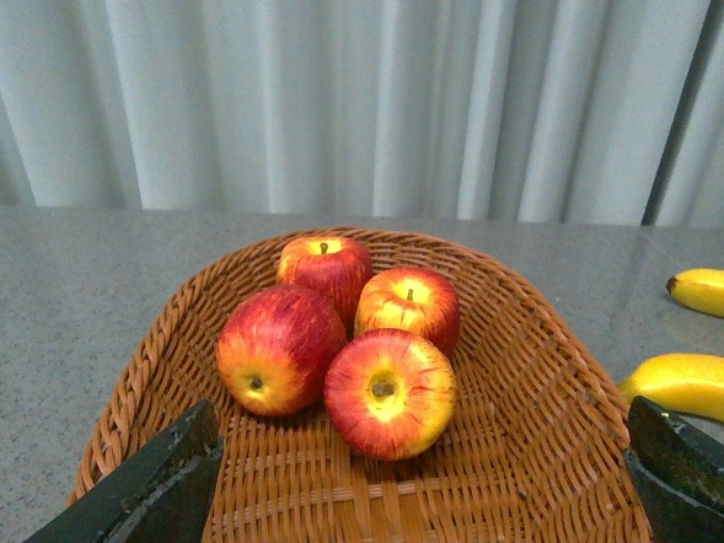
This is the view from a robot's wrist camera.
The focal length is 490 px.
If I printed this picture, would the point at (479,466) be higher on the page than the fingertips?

no

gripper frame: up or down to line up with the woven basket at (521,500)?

down

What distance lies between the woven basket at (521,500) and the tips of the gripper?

0.179 m

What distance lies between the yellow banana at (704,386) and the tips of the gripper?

0.292 m

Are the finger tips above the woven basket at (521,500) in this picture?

yes

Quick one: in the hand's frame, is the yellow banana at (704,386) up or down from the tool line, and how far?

down: 0.131 m

